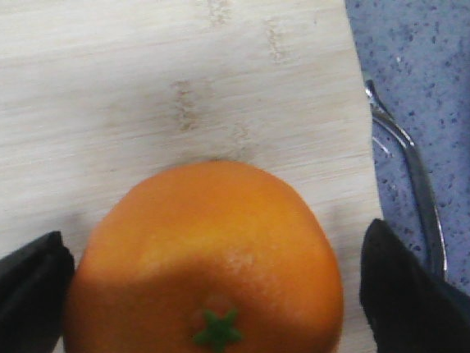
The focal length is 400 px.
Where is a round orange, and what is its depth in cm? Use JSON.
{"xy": [210, 242], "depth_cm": 8.8}
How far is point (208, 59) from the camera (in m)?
0.15
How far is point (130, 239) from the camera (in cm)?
9.2
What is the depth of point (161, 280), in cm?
8.7
